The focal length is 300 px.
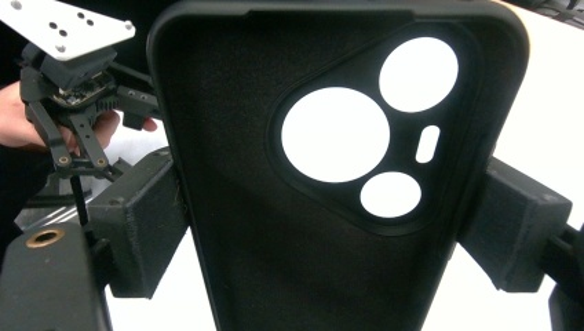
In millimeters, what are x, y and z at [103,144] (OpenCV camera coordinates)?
(-180, -20, 286)

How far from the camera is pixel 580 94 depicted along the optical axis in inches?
11.22

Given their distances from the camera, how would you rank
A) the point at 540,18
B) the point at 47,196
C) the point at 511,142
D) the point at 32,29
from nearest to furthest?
the point at 32,29 → the point at 511,142 → the point at 540,18 → the point at 47,196

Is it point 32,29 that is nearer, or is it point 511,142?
point 32,29

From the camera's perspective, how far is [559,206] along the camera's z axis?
64 millimetres

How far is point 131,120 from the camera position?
0.286m

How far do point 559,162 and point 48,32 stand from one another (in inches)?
15.63

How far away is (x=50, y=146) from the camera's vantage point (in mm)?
214

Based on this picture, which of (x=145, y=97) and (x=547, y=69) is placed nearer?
(x=145, y=97)

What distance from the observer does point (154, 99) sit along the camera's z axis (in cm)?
27.5

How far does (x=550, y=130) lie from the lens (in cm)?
27.1

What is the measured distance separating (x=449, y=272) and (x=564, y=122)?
0.605 ft

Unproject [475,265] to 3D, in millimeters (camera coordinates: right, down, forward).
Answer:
(138, 75, 223)

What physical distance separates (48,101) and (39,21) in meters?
0.060

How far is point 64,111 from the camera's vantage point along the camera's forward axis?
9.01 inches

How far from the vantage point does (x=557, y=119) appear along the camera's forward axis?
27.6 cm

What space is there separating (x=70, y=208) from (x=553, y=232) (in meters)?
1.530
